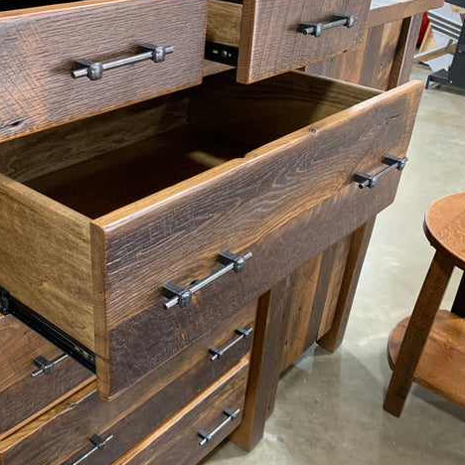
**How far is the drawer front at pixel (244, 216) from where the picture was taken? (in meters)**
approx. 1.63 m

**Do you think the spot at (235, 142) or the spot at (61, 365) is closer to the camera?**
the spot at (61, 365)

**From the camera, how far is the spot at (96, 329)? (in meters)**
approx. 1.45 m

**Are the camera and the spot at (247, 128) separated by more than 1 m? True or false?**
true

